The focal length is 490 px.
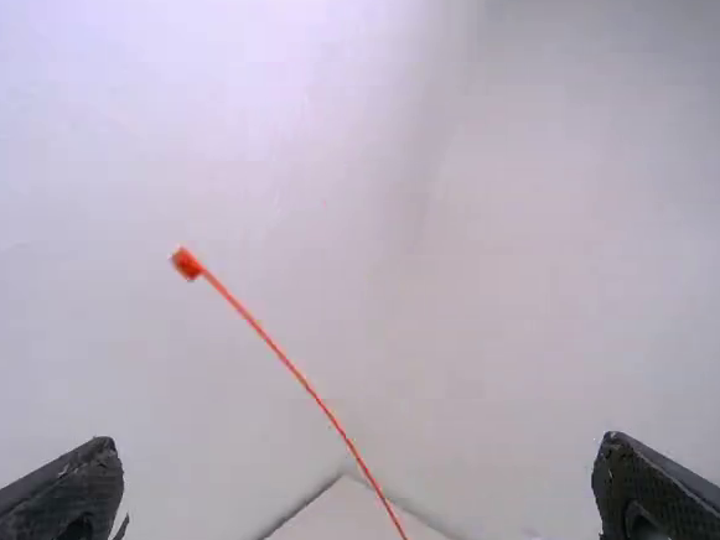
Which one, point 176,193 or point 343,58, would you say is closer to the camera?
point 176,193

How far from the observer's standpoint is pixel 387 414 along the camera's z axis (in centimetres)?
104.6

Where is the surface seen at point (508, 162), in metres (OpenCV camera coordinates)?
(0.276, -0.199, 0.905)

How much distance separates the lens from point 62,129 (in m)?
0.35

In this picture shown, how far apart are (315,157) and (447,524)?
81.1 centimetres

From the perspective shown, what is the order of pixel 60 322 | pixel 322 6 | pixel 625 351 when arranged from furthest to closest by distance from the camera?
pixel 625 351, pixel 322 6, pixel 60 322

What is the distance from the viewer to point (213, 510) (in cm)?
68.5

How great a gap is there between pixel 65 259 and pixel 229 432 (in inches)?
14.32

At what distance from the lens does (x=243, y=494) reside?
0.74 meters

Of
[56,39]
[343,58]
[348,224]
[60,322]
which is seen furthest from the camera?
[348,224]

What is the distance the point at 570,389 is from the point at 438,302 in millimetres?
292

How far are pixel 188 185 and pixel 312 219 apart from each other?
216 millimetres

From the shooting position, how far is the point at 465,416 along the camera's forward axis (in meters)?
0.96

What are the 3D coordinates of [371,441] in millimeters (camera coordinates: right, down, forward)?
(25, 383, 1069)

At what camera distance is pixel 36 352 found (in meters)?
0.39

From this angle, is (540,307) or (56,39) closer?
(56,39)

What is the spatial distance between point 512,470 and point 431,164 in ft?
2.00

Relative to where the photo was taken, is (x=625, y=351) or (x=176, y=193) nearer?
(x=176, y=193)

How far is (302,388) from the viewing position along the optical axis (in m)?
0.78

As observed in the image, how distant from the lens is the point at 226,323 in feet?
1.88

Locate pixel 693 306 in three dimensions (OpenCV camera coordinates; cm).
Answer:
(54.1, 5.9, 78.0)

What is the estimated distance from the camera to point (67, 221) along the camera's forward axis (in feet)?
1.23

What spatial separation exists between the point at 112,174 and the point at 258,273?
0.756 feet
